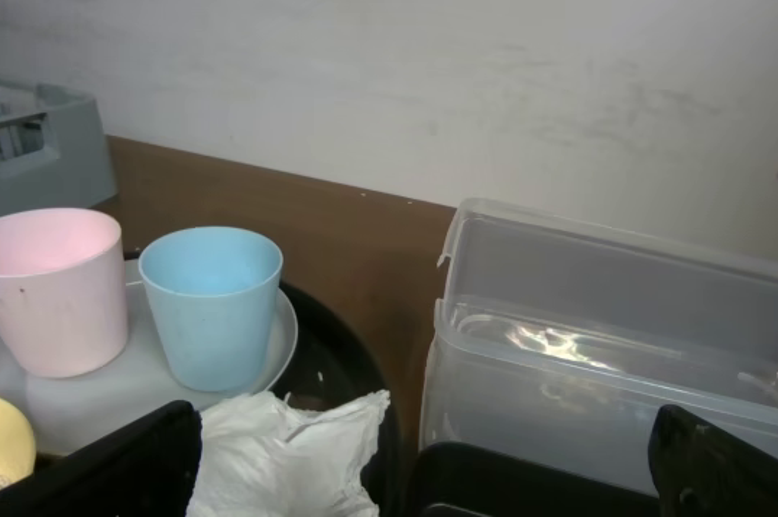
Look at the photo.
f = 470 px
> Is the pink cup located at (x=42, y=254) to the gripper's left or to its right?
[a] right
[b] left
b
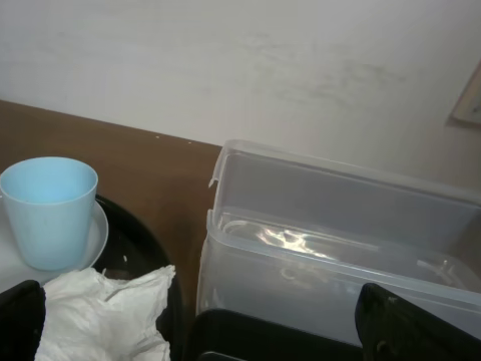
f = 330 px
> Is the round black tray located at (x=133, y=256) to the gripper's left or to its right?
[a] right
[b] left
b
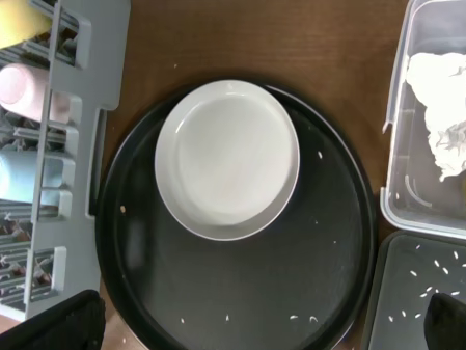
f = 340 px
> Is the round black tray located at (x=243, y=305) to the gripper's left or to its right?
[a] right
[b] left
b
